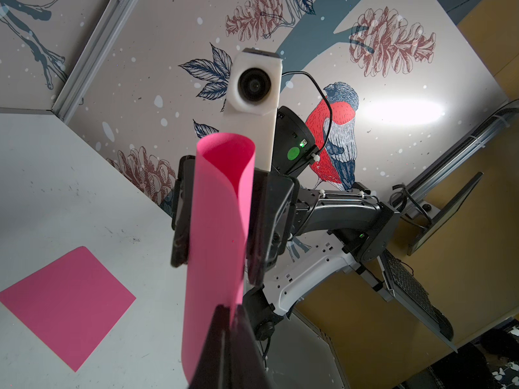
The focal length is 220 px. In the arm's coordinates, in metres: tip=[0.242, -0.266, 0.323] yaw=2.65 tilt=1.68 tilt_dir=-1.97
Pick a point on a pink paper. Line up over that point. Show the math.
Pink paper: at (71, 301)
Spot straight below the gripper: (232, 313)
Error right in the image ≈ -0.077 m
Error up in the image ≈ 0.201 m
Image right, in the arm's axes = (cos(yaw), sin(yaw)) = (cos(2.65), sin(2.65)) = (-0.882, 0.472)
Image up, in the arm's axes = (-sin(yaw), cos(yaw)) = (-0.472, -0.882)
Move = error right × image right + error up × image up = -0.077 × (-0.882, 0.472) + 0.201 × (-0.472, -0.882) = (-0.027, -0.214) m
Goal = tip + move = (0.242, -0.266) + (-0.027, -0.214) = (0.215, -0.480) m
Distance to move = √((-0.027)² + (-0.214)²) = 0.216 m
Already lined up (within 0.02 m)? 0.216 ≥ 0.02, so no
